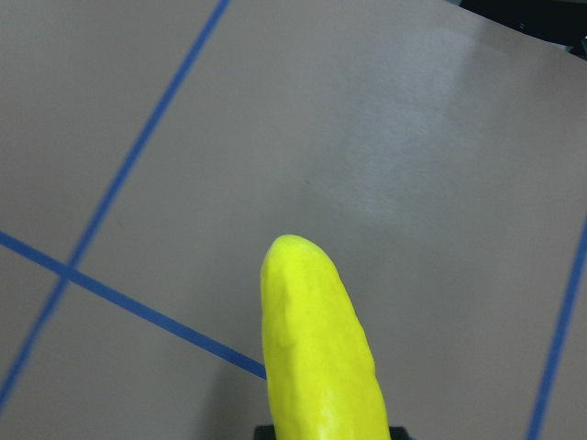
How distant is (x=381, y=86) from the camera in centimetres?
41.6

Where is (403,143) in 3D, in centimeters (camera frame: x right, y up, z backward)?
(10.4, 7.1, -40.1)

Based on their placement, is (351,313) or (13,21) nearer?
(351,313)

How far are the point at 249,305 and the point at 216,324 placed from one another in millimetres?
32

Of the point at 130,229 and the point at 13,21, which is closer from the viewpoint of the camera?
the point at 130,229

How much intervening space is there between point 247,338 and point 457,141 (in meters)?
0.265

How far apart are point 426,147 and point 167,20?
297 millimetres

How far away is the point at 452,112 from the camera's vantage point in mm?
407

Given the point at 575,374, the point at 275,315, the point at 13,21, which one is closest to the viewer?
the point at 275,315

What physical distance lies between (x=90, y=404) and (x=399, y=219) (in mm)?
311

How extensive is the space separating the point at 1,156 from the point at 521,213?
496 mm

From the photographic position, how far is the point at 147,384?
35.8cm

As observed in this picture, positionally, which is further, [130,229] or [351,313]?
[130,229]

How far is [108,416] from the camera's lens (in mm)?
354

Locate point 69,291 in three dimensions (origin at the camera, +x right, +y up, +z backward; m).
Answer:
(-0.201, -0.065, -0.379)

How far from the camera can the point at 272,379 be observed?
6.13 inches

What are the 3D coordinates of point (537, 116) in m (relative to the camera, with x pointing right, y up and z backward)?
(0.233, 0.097, -0.403)

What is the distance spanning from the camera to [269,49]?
431 millimetres

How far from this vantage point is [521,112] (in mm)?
405

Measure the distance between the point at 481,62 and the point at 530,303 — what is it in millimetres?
235

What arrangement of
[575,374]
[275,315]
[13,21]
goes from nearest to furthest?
[275,315], [575,374], [13,21]

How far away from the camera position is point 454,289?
36.8 centimetres

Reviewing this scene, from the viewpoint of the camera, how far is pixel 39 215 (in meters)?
0.397
